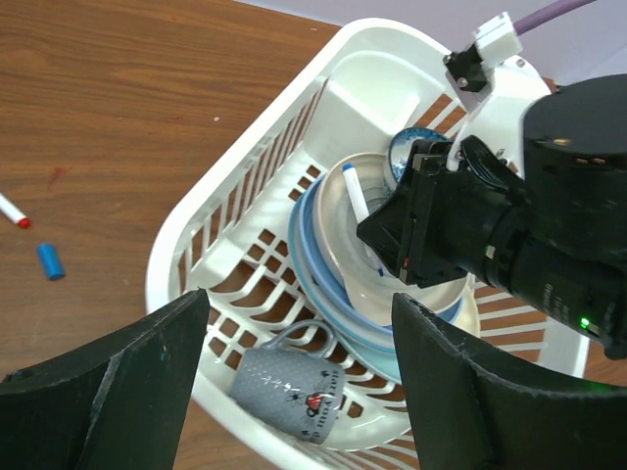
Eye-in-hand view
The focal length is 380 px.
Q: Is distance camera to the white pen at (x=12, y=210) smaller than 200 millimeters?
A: No.
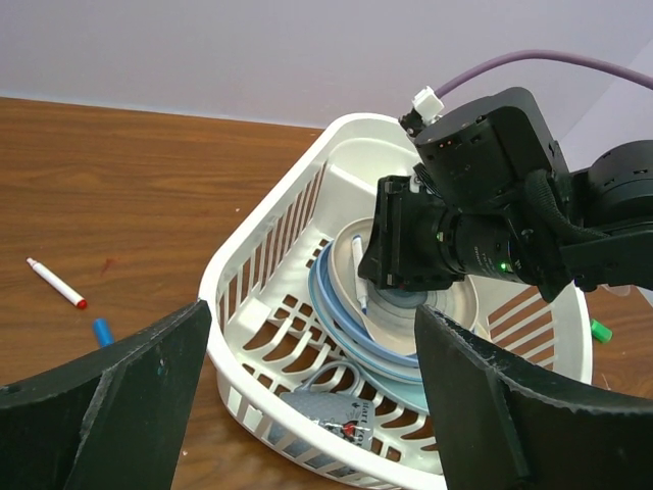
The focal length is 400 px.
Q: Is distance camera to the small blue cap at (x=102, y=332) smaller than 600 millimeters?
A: Yes.
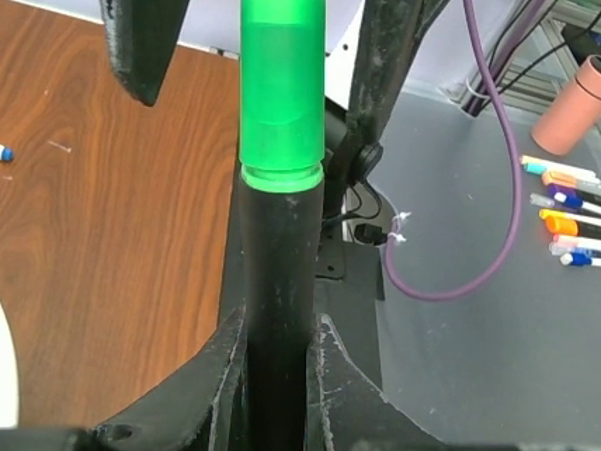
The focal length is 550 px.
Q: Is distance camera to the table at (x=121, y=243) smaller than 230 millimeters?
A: No.
